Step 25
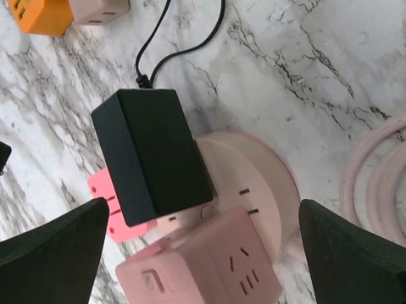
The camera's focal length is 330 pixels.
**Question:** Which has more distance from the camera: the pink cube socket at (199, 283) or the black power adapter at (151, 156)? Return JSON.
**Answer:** {"result": "black power adapter"}

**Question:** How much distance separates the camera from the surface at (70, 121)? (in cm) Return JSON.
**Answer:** {"result_cm": 33.5}

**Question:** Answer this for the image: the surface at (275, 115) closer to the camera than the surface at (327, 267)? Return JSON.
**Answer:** {"result": false}

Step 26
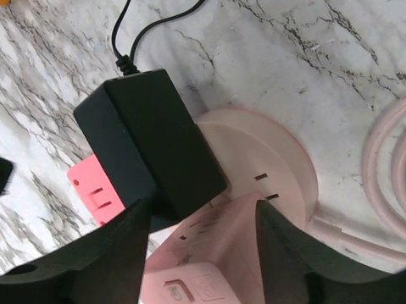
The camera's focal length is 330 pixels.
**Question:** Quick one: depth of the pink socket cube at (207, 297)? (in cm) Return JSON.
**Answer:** {"result_cm": 14.2}

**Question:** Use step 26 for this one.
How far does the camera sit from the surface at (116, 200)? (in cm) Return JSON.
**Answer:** {"result_cm": 25.8}

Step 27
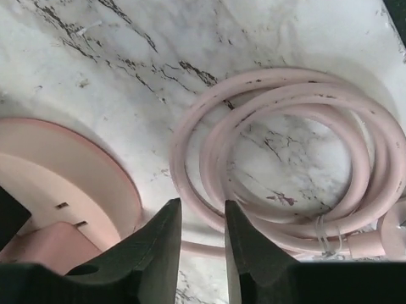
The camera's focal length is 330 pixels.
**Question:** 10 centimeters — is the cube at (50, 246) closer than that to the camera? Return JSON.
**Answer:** {"result": false}

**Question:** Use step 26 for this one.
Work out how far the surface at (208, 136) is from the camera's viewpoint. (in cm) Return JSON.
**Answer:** {"result_cm": 17.7}

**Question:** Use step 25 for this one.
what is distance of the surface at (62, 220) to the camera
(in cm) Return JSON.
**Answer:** {"result_cm": 11.7}

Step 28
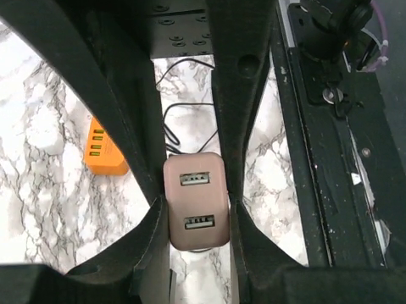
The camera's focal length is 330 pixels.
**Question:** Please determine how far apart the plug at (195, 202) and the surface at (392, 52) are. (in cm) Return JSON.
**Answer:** {"result_cm": 53.2}

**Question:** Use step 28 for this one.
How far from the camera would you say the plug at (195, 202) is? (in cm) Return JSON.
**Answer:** {"result_cm": 13.7}

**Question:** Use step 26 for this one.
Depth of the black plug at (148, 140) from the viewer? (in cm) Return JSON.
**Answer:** {"result_cm": 15.0}

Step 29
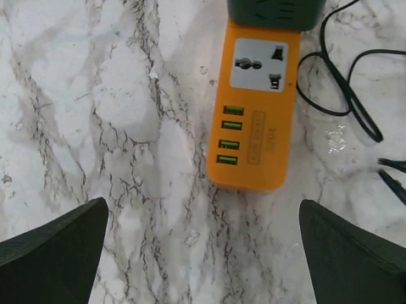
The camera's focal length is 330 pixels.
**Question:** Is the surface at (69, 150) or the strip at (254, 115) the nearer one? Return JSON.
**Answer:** {"result": "strip at (254, 115)"}

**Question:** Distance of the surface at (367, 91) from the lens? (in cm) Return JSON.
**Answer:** {"result_cm": 23.2}

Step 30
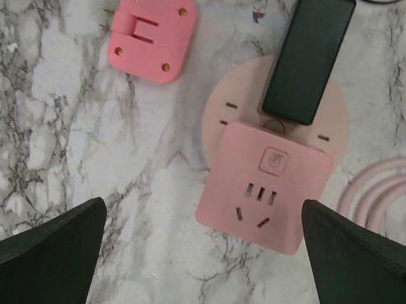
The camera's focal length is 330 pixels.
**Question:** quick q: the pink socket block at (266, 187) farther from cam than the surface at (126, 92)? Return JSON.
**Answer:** {"result": false}

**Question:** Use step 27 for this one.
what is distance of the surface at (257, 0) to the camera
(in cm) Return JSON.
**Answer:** {"result_cm": 11.9}

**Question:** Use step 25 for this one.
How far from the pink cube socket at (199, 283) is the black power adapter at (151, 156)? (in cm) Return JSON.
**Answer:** {"result_cm": 6.9}

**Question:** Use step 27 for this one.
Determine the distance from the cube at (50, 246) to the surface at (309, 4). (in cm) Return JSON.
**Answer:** {"result_cm": 14.5}

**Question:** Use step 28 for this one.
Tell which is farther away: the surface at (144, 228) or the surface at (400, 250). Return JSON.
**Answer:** {"result": "surface at (400, 250)"}

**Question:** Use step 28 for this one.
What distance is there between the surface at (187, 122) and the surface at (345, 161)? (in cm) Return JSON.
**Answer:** {"result_cm": 22.5}

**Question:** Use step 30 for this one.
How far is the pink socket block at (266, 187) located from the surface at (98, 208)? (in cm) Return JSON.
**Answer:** {"result_cm": 8.4}

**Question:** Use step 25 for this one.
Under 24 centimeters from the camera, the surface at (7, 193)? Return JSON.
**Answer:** {"result": false}

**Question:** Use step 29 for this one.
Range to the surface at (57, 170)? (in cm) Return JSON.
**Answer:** {"result_cm": 24.8}

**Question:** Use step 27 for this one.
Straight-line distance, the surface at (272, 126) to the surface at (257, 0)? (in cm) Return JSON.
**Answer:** {"result_cm": 5.1}

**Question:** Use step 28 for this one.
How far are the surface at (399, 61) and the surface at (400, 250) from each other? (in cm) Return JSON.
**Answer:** {"result_cm": 30.4}

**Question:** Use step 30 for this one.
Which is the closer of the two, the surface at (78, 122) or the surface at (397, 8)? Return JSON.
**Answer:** {"result": "surface at (397, 8)"}

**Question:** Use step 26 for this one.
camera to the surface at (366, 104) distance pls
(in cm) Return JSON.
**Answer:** {"result_cm": 16.4}

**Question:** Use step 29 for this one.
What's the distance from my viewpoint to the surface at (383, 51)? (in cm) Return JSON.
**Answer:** {"result_cm": 23.2}

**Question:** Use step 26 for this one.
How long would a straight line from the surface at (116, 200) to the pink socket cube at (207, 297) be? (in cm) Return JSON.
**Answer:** {"result_cm": 13.7}

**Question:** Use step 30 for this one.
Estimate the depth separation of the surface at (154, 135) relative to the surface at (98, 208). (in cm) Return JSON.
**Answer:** {"result_cm": 12.4}

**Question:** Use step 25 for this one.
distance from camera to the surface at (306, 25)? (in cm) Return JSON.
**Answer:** {"result_cm": 18.0}

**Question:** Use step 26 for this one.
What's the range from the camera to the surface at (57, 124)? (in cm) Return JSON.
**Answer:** {"result_cm": 28.6}

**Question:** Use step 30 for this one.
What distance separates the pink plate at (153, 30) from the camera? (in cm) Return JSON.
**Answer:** {"result_cm": 24.2}

